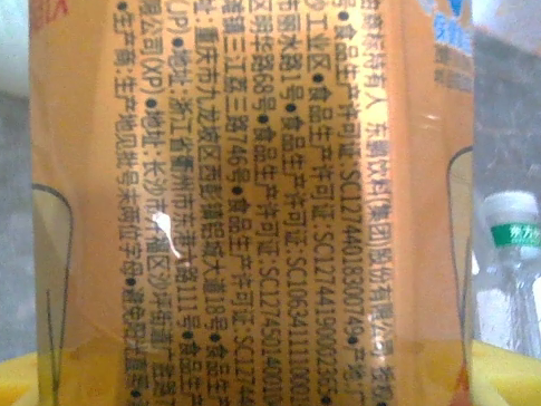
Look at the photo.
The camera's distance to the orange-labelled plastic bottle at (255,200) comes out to 64 millimetres.
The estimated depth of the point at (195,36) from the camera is 63 millimetres.
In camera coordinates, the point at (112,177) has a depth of 62 millimetres.
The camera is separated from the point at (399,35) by 64 millimetres.
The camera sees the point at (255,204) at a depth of 64 millimetres.
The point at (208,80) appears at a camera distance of 63 millimetres.
